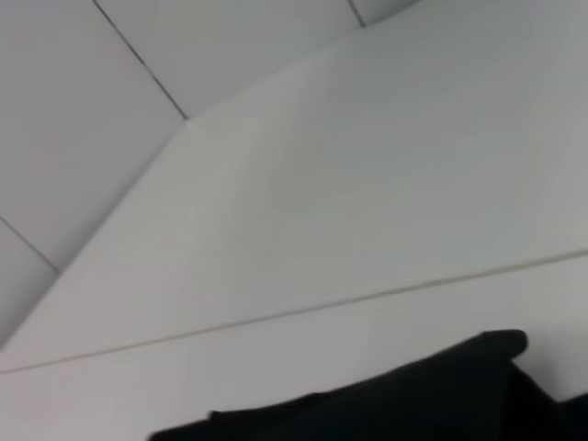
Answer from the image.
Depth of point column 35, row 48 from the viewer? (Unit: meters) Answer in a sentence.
Point column 35, row 48 lies at roughly 0.87 m from the camera.

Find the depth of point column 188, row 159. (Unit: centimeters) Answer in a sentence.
The camera is separated from point column 188, row 159 by 90 cm.

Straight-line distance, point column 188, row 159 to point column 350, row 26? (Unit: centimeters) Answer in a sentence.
Point column 188, row 159 and point column 350, row 26 are 33 cm apart.

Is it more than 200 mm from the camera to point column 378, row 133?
yes

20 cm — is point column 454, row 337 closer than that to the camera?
no

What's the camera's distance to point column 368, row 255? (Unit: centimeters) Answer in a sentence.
The camera sees point column 368, row 255 at a depth of 42 cm.

